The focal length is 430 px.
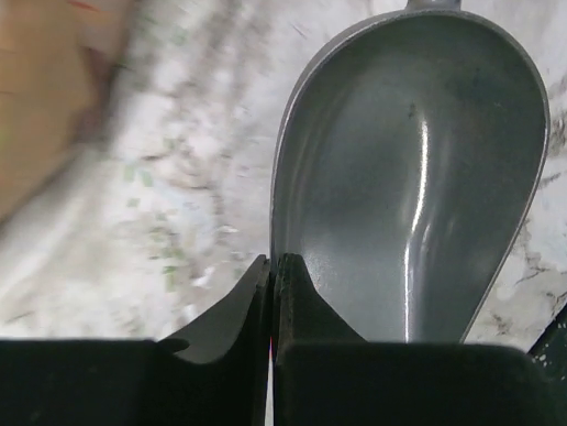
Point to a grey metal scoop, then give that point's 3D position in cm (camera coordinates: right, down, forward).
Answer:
(415, 161), at (4.5, -1.8, 14.6)

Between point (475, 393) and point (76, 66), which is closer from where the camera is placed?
point (475, 393)

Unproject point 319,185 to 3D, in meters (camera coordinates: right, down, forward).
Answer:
(0.012, -0.009, 0.148)

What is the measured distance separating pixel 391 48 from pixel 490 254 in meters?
0.073

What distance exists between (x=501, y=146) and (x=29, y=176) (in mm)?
213

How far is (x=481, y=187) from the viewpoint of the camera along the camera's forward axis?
13.8 centimetres

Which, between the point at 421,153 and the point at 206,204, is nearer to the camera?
the point at 421,153

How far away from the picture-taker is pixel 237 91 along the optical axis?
0.248m

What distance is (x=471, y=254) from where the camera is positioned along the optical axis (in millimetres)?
143

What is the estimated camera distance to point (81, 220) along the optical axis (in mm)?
259

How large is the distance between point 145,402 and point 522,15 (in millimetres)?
277

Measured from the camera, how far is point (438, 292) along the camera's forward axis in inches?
5.95

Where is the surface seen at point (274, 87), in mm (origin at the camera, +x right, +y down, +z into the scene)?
(-5, -72, 247)

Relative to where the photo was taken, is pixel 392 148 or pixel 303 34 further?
pixel 303 34

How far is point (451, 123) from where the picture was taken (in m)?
0.137

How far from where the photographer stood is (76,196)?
25.9 centimetres

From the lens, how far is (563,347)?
23.9 cm

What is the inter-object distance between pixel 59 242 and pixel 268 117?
145mm
